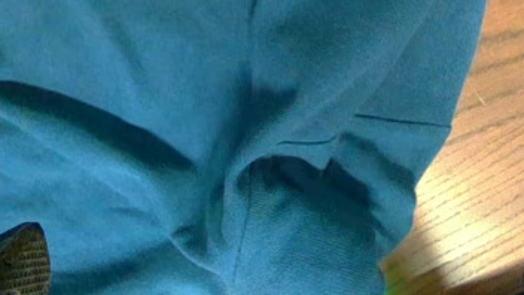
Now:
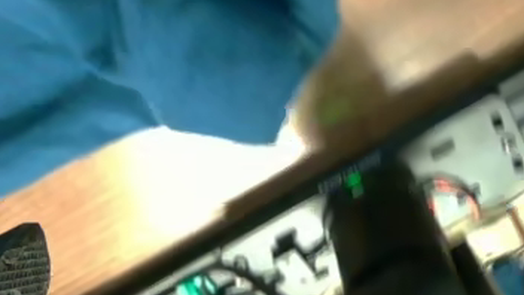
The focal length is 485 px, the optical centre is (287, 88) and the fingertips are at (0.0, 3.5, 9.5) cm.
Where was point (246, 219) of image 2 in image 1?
out of view
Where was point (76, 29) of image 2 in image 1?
[168, 204]
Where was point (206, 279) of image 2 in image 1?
out of view
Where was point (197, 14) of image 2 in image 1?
[292, 217]
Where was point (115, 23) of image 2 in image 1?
[213, 214]
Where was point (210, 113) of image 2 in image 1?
out of view
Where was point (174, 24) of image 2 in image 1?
[271, 226]
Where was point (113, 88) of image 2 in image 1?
[194, 266]
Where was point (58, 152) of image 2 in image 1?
out of view
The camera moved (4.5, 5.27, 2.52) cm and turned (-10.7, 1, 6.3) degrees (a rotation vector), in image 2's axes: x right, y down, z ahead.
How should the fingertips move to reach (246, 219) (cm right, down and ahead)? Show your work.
Match in image 1: out of view, so can't triangulate
Depth by eye ~ 32.4 cm
Right of the camera = (x - centre x) * depth / focal length = (246 - 287) * 32.4 / 485 = -2.7 cm
Down from the camera = (y - centre y) * depth / focal length = (219 - 88) * 32.4 / 485 = 8.8 cm
Offset = (right, down, depth) - fingertips = (-2.7, 8.8, 32.4) - (0.0, 3.5, 9.5) = (-2.7, 5.3, 22.9) cm
Is that point where the fingertips would close? no
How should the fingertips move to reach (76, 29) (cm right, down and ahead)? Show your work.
Match in image 1: (168, 204)
Lens distortion: small
With the camera's turn undone = (168, 204) rotated by (10.7, -1, -6.3) degrees = (171, 124)
Disparity in x = 171 - 76 = 95 px
Pixels from centre = 171 - 287 = -116 px
Depth = (focal length * move right - pixels from centre * move ahead) / disparity = (485 * 4.5 - (-116) * 2.52) / 95 = (2182.5 - (-292.32)) / 95 = 2474.82 / 95 = 26.1 cm
Right of the camera = (x - centre x) * depth / focal length = (76 - 287) * 26.1 / 485 = -11.4 cm
Down from the camera = (y - centre y) * depth / focal length = (29 - 88) * 26.1 / 485 = -3.2 cm
Offset = (right, down, depth) - fingertips = (-11.4, -3.2, 26.1) - (0.0, 3.5, 9.5) = (-11.4, -6.7, 16.6) cm
Is that point where the fingertips would close? no
